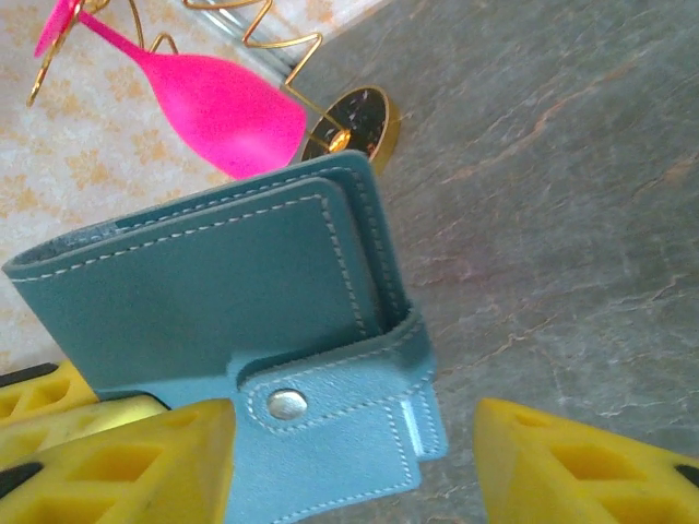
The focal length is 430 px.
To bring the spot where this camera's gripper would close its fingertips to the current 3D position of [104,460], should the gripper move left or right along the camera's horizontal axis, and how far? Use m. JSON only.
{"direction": "left", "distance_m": 0.042}

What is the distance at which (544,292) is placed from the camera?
30.4 cm

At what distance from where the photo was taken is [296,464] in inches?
4.83

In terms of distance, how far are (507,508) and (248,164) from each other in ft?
0.992

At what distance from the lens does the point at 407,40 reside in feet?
1.752

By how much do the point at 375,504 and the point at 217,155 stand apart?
0.995ft

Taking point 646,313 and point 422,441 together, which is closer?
point 422,441

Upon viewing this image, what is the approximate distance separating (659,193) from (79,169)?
65.8cm

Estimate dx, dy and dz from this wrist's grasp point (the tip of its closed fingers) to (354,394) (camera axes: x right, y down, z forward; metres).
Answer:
(0.000, -0.001, 0.014)

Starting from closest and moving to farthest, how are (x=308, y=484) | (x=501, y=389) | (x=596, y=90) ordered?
1. (x=308, y=484)
2. (x=501, y=389)
3. (x=596, y=90)

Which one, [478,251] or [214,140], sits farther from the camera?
[478,251]

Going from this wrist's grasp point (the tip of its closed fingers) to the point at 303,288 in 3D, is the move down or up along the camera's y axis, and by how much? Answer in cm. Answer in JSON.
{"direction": "up", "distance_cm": 2.8}

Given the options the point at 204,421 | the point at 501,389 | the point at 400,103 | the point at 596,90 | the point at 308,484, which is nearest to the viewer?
the point at 204,421

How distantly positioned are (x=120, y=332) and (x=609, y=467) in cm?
10.1

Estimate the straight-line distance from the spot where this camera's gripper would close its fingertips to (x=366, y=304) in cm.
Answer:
2.6

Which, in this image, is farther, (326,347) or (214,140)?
(214,140)

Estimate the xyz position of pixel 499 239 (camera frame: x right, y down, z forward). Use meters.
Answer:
(0.118, -0.015, 0.345)

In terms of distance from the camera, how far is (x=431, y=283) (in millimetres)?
378

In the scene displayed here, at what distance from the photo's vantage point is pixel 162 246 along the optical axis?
0.295 feet

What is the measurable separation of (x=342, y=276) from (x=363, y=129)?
430 mm

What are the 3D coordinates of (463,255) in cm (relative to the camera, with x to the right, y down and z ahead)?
(9.3, -0.2, 36.4)

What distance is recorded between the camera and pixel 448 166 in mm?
412

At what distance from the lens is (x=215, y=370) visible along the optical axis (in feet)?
0.349

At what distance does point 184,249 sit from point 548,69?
381 mm

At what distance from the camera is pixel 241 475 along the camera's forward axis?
0.399 ft

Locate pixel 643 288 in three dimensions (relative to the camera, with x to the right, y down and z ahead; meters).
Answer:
(0.179, 0.019, 0.262)

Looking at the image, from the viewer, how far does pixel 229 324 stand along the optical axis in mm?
101
